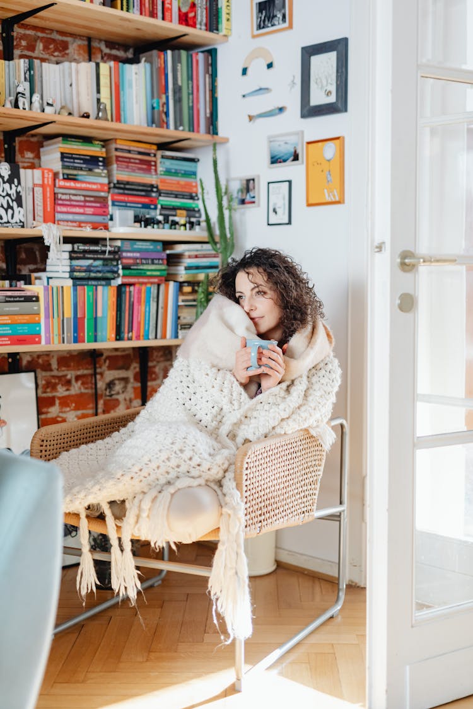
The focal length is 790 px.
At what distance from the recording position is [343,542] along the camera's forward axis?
2.53m

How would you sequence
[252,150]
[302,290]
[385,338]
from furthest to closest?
[252,150] → [302,290] → [385,338]

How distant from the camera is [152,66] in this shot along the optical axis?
301 cm

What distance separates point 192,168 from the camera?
319 cm

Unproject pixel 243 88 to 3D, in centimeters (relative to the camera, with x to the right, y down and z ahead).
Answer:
(3, -103, 304)

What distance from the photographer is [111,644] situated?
2.32 meters

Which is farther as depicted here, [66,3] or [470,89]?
[66,3]

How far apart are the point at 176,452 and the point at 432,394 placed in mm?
660

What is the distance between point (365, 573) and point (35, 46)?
2232 mm

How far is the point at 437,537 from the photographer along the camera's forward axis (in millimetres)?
1943

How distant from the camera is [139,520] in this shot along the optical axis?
198 centimetres

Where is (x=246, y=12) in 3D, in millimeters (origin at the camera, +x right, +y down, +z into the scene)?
(40, -1302, 2994)

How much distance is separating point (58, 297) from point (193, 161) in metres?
0.87

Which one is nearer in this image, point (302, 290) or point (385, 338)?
point (385, 338)

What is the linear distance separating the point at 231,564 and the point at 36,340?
44.9 inches

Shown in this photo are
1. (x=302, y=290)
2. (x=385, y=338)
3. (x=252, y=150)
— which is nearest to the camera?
(x=385, y=338)

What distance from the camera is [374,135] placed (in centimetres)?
260

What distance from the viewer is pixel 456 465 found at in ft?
6.43

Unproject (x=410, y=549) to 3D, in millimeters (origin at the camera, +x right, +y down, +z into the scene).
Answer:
(411, 463, 1864)

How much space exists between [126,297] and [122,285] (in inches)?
2.1

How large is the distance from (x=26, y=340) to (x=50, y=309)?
15cm

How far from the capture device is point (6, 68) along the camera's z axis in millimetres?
2650

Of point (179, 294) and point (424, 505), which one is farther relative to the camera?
point (179, 294)
